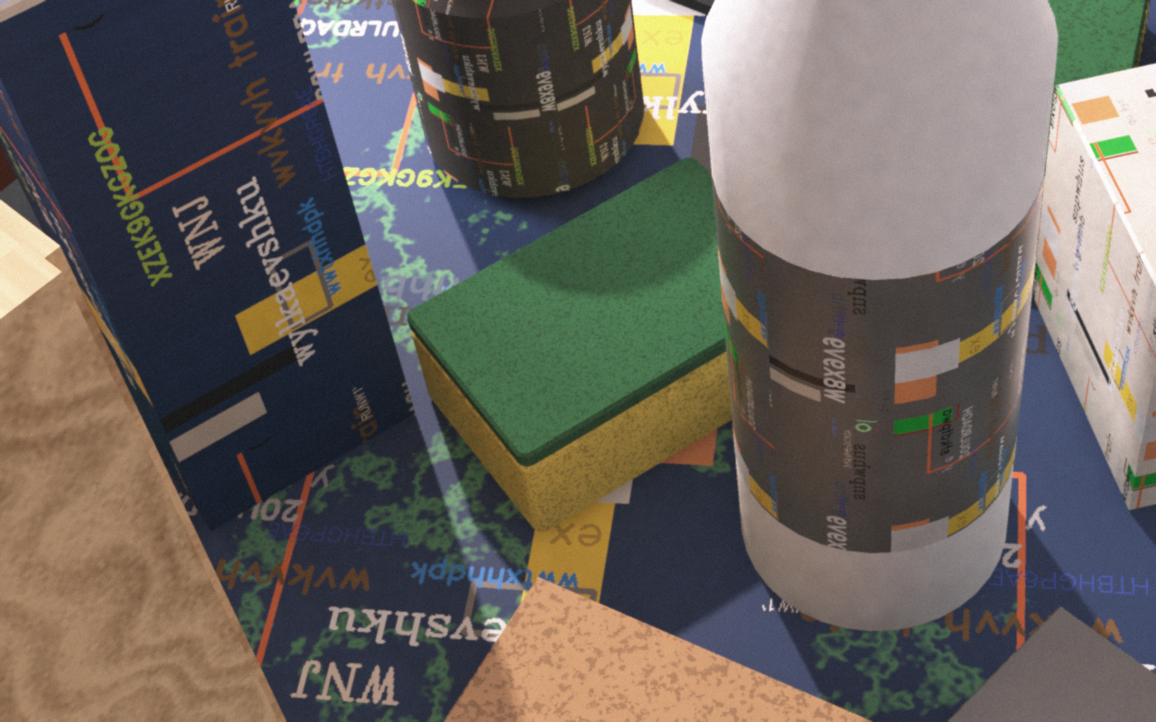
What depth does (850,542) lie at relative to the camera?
0.514 metres

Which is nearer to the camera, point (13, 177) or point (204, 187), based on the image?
point (204, 187)

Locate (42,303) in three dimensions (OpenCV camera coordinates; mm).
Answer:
(-87, -9, 319)

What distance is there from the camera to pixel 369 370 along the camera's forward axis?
586mm

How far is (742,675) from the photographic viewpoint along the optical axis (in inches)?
19.81

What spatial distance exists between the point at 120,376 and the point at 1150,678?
25.8 centimetres

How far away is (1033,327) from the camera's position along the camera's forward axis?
606 mm

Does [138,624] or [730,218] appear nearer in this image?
[138,624]

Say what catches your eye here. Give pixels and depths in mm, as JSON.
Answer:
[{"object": "sponge", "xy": [587, 347], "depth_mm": 569}]

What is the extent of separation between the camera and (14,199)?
2.110 ft

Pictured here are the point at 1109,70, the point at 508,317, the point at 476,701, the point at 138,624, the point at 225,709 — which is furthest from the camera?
the point at 1109,70

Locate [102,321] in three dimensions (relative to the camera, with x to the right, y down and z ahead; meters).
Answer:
(-0.132, -0.011, 0.546)

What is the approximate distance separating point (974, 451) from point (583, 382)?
0.396ft

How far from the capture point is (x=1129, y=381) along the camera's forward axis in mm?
534

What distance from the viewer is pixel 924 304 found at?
0.437 meters

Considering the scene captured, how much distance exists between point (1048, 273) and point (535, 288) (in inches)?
6.05

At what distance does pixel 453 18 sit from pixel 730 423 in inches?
5.85

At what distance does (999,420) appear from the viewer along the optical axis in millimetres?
492
